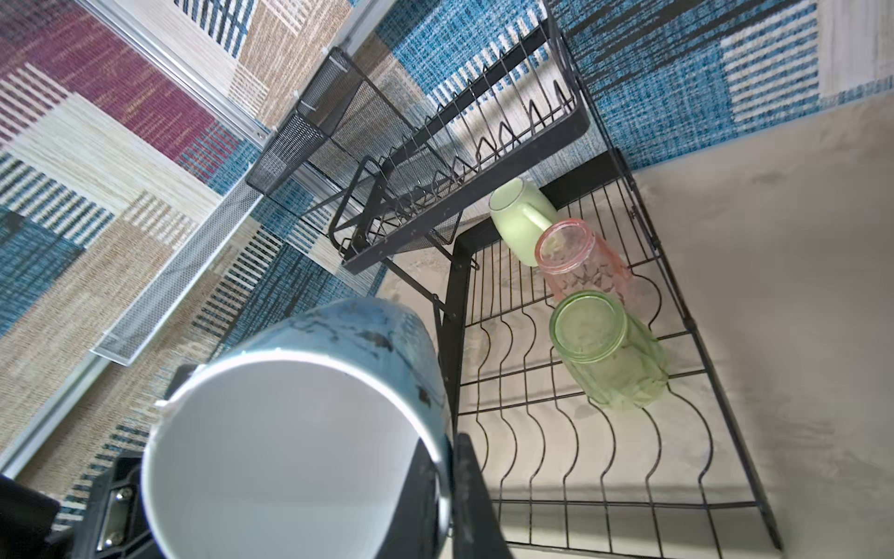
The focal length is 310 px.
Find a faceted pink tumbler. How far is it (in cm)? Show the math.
Pixel: (579, 261)
Endpoints: (536, 258), (623, 262)
Size in the image = √((623 - 536)² + (262 - 258)²) = 87 px
Actual size ≈ 9.1 cm
Depth = focal length × actual size / size in the image = 310 × 9.1 / 87 = 32.4 cm
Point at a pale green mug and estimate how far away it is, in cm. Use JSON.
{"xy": [523, 212], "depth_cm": 40.7}
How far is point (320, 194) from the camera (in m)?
0.833
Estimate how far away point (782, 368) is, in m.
0.257
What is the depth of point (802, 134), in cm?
33.8
